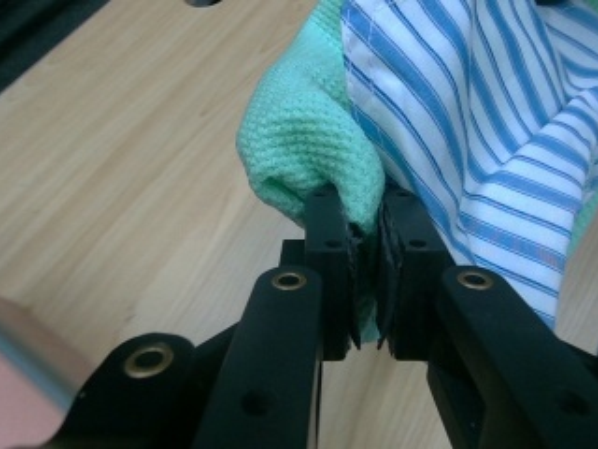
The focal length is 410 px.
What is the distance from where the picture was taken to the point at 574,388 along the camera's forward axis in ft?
0.151

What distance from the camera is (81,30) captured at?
0.396 meters

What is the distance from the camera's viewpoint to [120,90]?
13.73 inches

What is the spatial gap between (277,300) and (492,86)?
0.091 m

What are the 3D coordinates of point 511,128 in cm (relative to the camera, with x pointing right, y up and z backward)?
(6.3, 2.8, -11.5)

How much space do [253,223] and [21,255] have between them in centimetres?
16.2

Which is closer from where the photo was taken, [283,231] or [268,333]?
[268,333]

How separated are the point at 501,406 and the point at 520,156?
3.32 inches

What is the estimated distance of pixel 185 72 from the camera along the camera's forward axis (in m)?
0.346

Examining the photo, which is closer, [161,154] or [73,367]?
[73,367]

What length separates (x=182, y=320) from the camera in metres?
0.247

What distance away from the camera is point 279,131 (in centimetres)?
9.9

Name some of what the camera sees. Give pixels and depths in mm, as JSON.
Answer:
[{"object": "striped cloth", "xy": [503, 120], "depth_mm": 114}]

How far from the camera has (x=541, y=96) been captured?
118 millimetres

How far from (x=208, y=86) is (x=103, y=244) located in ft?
0.480

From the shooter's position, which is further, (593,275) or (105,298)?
(105,298)

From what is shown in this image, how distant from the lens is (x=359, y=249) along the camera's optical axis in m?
0.095

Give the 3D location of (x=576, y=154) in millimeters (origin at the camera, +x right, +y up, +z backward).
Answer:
(78, 20, -108)
